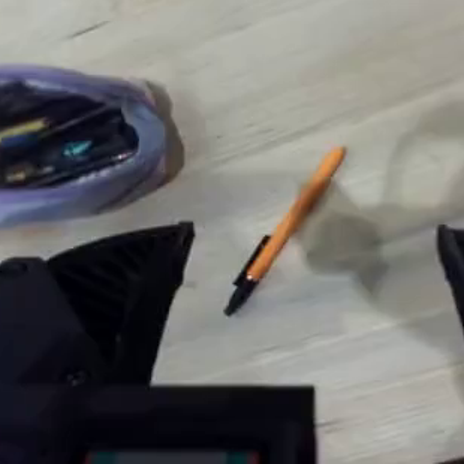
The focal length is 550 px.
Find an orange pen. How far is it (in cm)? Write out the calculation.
Position in the image: (273, 244)
Endpoints: (225, 311), (342, 146)
Apparent size = sqrt((342 - 225)^2 + (311 - 146)^2) = 202 px
Physical size: about 14.9 cm
Depth = focal length * physical size / apparent size = 550 * 14.9 / 202 = 40.6 cm
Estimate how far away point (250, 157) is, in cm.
40.7
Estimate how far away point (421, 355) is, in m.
0.39
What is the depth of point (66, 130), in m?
0.40
